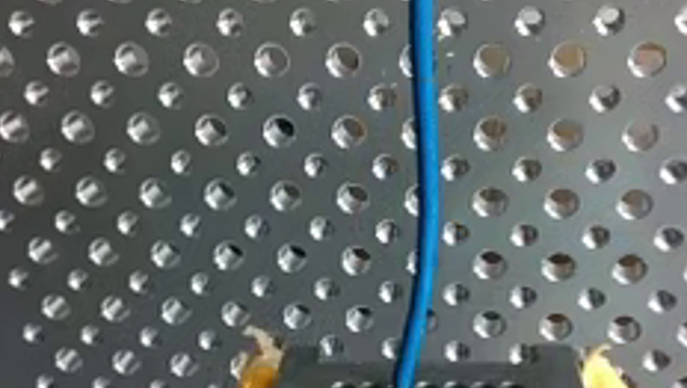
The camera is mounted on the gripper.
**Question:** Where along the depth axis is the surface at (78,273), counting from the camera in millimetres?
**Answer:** ~292 millimeters

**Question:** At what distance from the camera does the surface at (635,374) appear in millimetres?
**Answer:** ~264 millimeters

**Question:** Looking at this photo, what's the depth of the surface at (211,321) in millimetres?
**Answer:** ~287 millimeters

